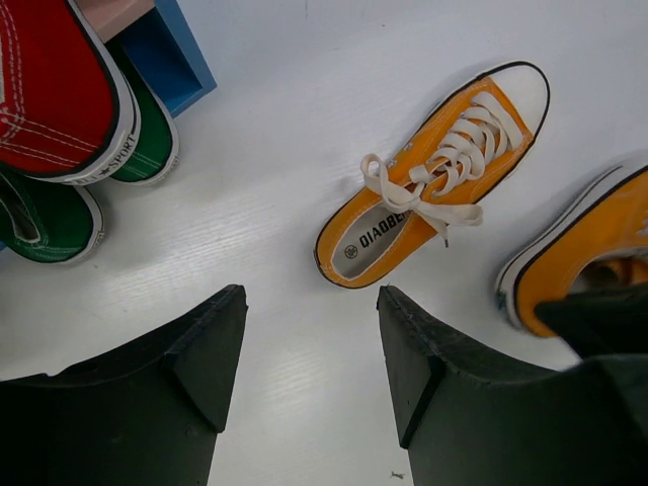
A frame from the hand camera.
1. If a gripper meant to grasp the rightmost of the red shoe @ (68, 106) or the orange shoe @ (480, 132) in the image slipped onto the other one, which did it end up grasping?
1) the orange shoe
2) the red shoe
2
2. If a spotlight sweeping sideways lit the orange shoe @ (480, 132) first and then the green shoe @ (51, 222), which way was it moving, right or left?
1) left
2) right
1
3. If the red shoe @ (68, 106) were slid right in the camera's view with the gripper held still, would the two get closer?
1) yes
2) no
1
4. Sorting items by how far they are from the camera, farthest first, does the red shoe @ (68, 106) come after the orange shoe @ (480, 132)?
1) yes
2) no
1
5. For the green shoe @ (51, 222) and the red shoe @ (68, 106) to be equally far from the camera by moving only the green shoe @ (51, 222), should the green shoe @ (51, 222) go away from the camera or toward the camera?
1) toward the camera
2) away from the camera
1
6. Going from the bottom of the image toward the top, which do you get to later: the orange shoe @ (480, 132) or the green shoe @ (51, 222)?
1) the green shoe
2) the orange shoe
2
